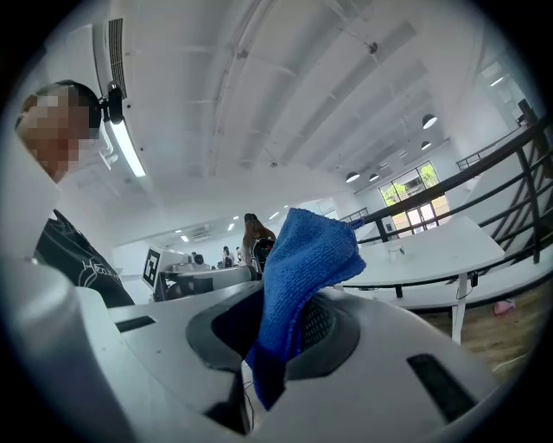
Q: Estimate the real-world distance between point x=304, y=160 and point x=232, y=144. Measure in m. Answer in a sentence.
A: They're about 2.90m apart.
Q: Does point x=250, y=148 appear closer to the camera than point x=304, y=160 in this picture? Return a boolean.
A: True
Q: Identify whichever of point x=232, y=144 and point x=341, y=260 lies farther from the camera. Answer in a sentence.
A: Point x=232, y=144 is farther.
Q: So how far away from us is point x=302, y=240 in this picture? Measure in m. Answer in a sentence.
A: It's roughly 0.09m from the lens.
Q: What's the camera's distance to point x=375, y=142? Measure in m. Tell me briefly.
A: Approximately 4.21m.
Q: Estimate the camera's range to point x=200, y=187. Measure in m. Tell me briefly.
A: Around 3.28m.
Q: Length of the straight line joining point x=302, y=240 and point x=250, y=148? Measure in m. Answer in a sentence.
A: I'd say 3.72m.
